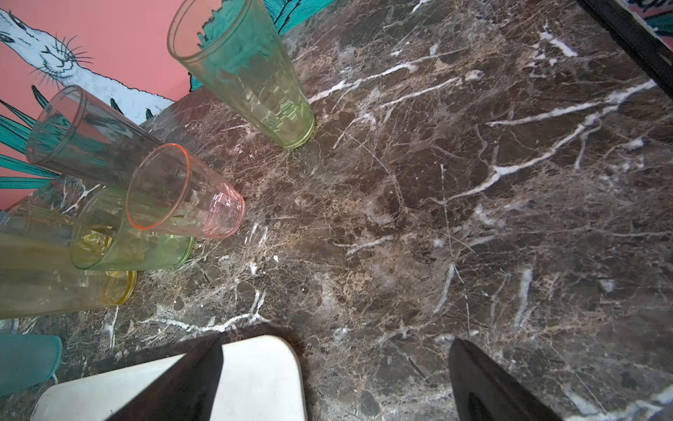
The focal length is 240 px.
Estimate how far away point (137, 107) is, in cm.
43.7
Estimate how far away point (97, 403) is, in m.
0.297
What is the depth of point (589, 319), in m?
0.164
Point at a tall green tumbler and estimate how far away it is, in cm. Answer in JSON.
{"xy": [225, 42], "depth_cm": 17.4}
